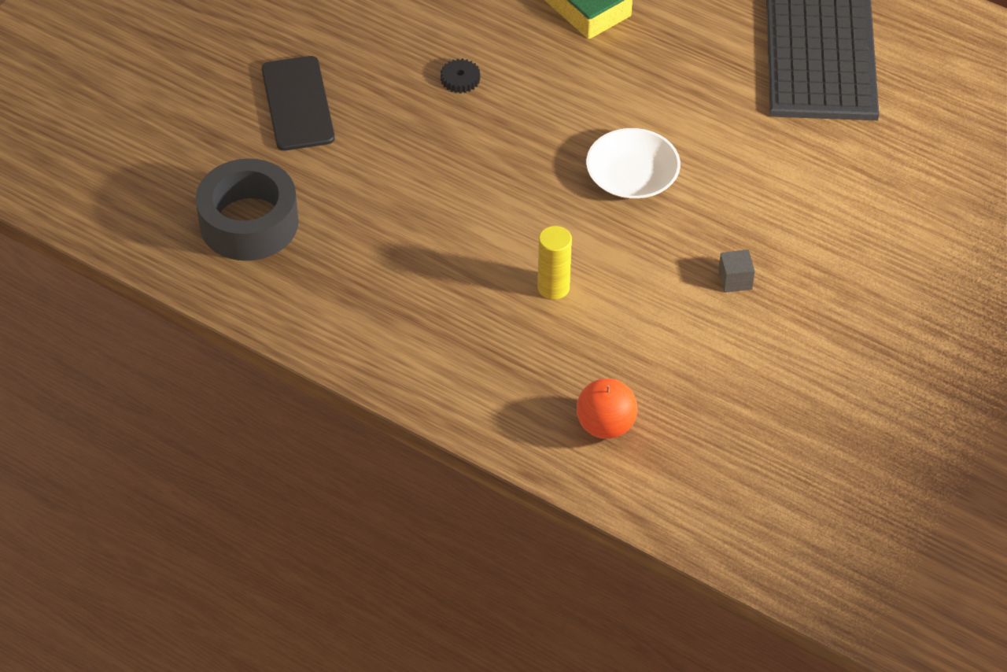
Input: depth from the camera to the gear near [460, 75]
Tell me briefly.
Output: Around 9.4 feet.
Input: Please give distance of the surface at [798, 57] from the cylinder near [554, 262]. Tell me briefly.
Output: approx 1.6 feet
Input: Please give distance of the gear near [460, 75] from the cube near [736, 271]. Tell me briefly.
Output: Somewhere around 1.5 feet.
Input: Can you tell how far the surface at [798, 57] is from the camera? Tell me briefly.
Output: Depth: 9.5 feet.
